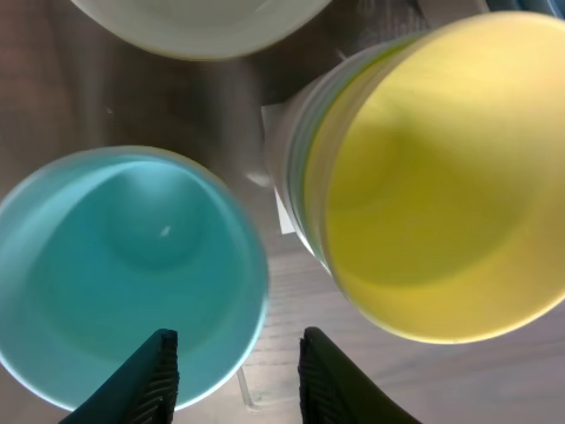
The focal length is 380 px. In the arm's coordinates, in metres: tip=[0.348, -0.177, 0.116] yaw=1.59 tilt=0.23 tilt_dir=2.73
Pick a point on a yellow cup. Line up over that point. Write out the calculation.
Yellow cup: at (458, 224)
Going straight down, the gripper lands at: (208, 229)
Error right in the picture ≈ 0.082 m
Error up in the picture ≈ 0.020 m
Picture right, in the arm's axes = (cos(yaw), sin(yaw)) = (cos(1.59), sin(1.59)) = (-0.019, 1.000)
Picture up, in the arm's axes = (-sin(yaw), cos(yaw)) = (-1.000, -0.019)
Move = error right * picture right + error up * picture up = 0.082 * (-0.019, 1.000) + 0.020 * (-1.000, -0.019) = (-0.022, 0.082) m
Goal = tip + move = (0.348, -0.177) + (-0.022, 0.082) = (0.326, -0.095) m
Length of the move = sqrt((-0.022)^2 + 0.082^2) = 0.085 m
Lined up before moving (within 0.02 m)? 0.085 >= 0.02, so no
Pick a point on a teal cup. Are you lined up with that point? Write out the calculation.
Teal cup: at (121, 254)
Going straight down, the gripper lands at: (208, 229)
Error right in the picture ≈ -0.045 m
Error up in the picture ≈ -0.014 m
Picture right, in the arm's axes = (cos(yaw), sin(yaw)) = (cos(1.59), sin(1.59)) = (-0.019, 1.000)
Picture up, in the arm's axes = (-sin(yaw), cos(yaw)) = (-1.000, -0.019)
Move = error right * picture right + error up * picture up = -0.045 * (-0.019, 1.000) + (-0.014) * (-1.000, -0.019) = (0.015, -0.045) m
Goal = tip + move = (0.348, -0.177) + (0.015, -0.045) = (0.363, -0.222) m
Length of the move = sqrt(0.015^2 + (-0.045)^2) = 0.047 m
Lined up (within 0.02 m)? 0.047 >= 0.02, so no
